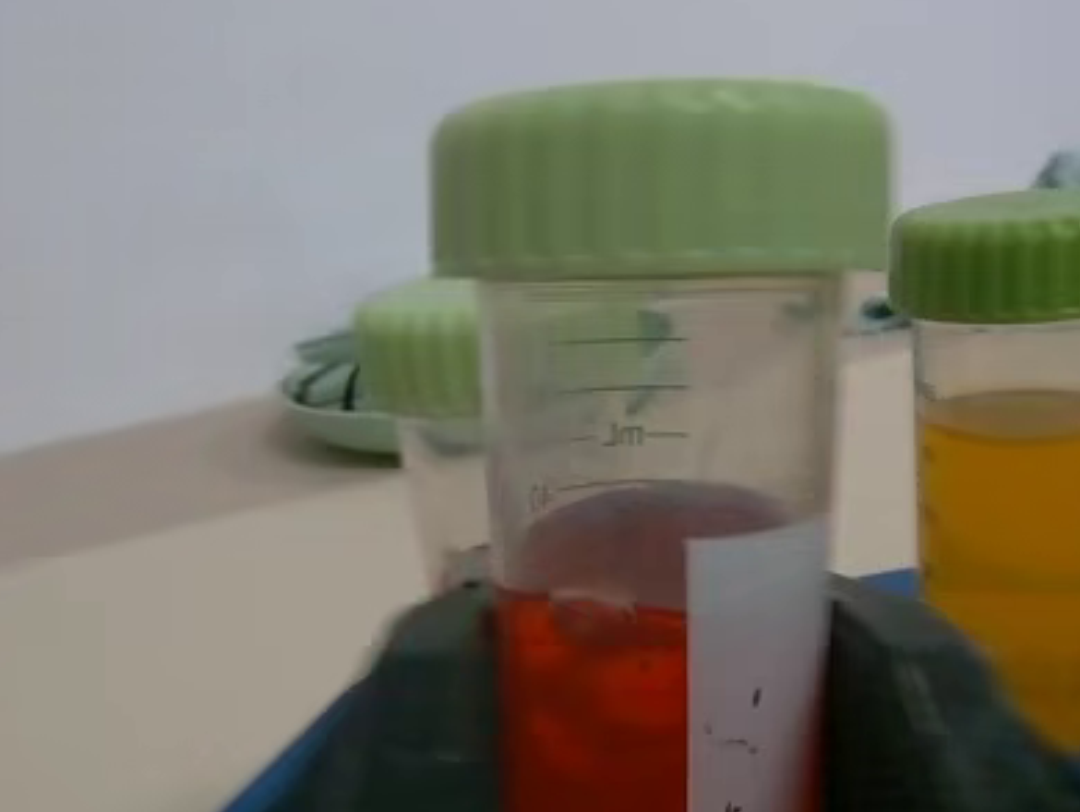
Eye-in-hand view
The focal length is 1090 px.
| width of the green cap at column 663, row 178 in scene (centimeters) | 1.2 |
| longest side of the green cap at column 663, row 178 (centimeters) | 3.2 |
